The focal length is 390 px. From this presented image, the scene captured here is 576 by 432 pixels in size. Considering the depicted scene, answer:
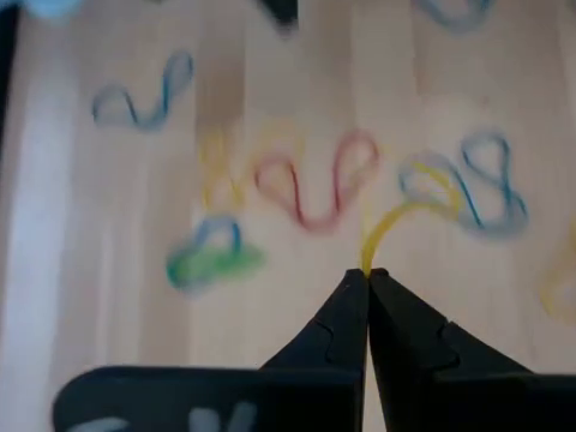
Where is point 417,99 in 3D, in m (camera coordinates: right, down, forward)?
(0.093, -0.084, 0.274)

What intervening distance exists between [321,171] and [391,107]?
0.07 metres

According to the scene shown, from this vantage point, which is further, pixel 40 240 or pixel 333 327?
pixel 40 240

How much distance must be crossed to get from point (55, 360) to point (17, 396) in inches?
2.01

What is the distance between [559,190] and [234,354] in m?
0.25

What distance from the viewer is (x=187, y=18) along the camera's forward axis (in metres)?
0.37

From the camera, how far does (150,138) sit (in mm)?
359

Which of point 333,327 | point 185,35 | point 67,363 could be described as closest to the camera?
point 333,327

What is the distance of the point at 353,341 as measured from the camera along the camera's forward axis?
6.5 cm

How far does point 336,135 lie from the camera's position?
292mm

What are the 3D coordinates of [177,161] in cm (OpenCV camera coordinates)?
(-9.4, -4.7, 34.3)

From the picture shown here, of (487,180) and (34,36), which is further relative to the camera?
(34,36)

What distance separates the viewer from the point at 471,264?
0.24 metres

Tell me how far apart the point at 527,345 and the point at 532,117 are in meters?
0.14

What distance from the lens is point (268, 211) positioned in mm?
301

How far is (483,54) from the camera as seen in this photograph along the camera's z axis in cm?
26.2

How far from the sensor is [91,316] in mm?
344
